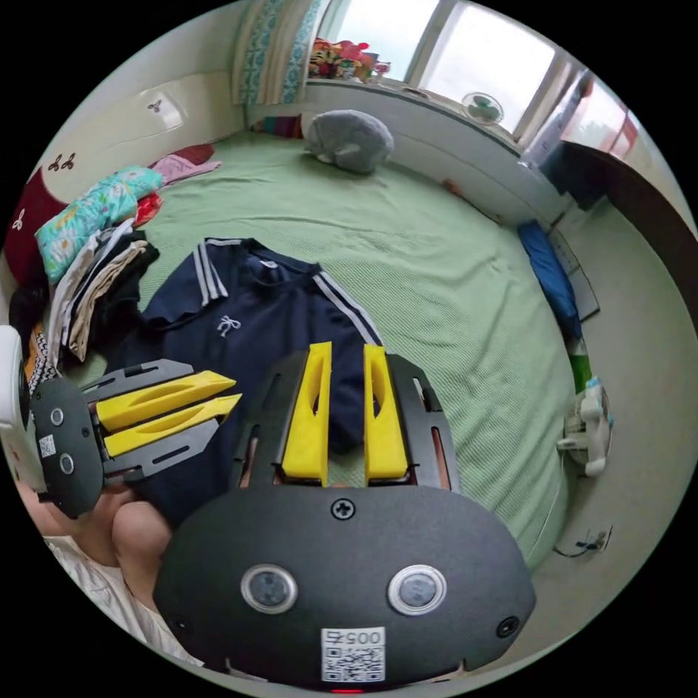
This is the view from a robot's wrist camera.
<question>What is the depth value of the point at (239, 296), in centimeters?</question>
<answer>40.2 cm</answer>
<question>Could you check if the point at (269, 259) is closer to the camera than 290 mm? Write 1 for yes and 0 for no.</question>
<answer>0</answer>
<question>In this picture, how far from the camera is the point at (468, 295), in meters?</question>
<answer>0.545 m</answer>
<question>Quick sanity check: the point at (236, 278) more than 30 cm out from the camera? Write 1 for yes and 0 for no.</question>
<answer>1</answer>
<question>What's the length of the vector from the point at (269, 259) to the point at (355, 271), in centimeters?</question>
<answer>21.0 cm</answer>
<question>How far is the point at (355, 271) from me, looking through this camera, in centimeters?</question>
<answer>48.0 cm</answer>
